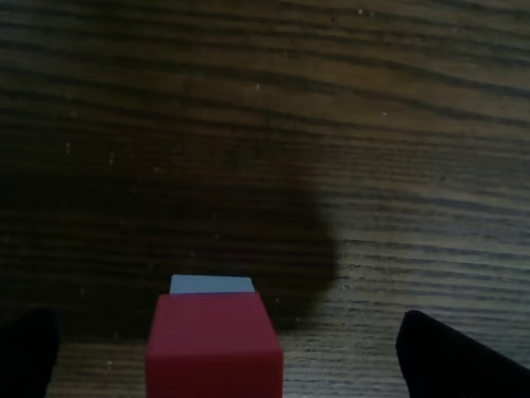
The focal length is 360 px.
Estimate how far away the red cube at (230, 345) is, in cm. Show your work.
Actual span ≈ 2.5 cm
Endpoints: (148, 345), (279, 345)
Span in pixels = 279 − 148 = 131 px
Depth = focal length × actual span ÷ span in pixels = 360 × 2.5 ÷ 131 = 6.9 cm
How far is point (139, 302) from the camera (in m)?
0.116
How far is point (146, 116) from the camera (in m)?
0.108
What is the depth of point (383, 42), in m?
0.112
